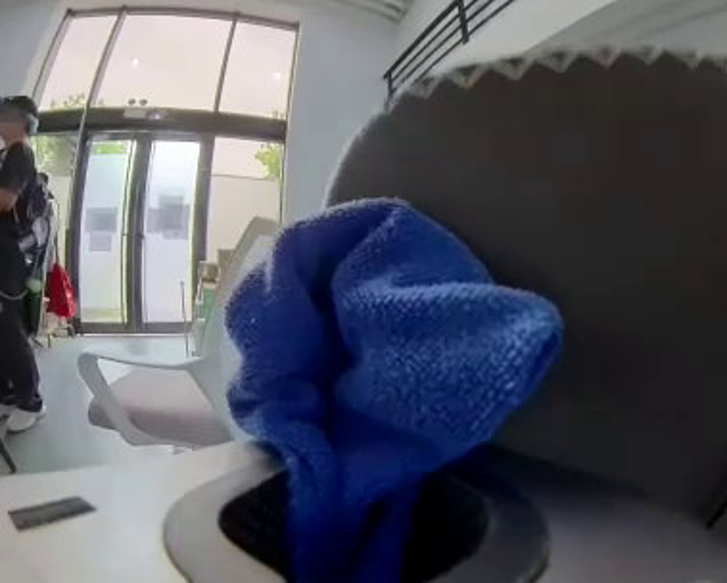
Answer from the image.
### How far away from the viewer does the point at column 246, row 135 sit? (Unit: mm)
3414

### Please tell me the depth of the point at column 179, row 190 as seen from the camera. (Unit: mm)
3192

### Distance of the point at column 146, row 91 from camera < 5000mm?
Yes

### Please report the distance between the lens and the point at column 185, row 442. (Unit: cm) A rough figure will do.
59

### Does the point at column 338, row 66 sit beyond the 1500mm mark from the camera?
Yes

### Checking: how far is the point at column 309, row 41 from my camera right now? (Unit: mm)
3350

